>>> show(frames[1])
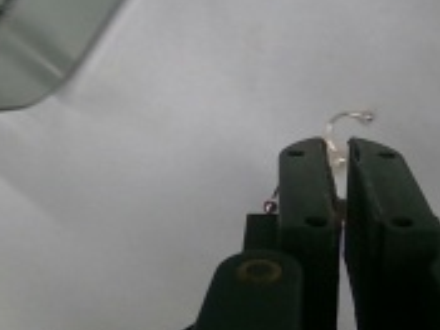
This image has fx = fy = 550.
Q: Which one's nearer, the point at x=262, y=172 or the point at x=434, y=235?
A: the point at x=434, y=235
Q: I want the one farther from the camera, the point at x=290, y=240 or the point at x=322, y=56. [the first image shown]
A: the point at x=322, y=56
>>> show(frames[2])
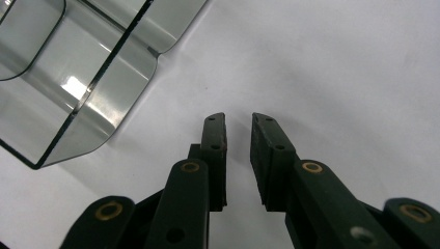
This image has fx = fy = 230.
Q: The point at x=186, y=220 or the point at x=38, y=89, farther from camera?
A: the point at x=38, y=89
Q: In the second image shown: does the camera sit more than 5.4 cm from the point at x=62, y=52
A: yes
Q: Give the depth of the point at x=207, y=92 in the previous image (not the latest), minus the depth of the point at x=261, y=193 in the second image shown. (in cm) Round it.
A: 6 cm
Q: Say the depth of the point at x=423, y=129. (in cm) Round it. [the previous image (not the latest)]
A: 13 cm
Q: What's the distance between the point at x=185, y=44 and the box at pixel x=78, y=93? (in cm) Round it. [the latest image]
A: 7 cm
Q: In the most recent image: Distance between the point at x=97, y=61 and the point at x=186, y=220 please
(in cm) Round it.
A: 11 cm
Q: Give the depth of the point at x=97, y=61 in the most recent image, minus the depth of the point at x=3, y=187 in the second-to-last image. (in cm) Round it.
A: -3 cm
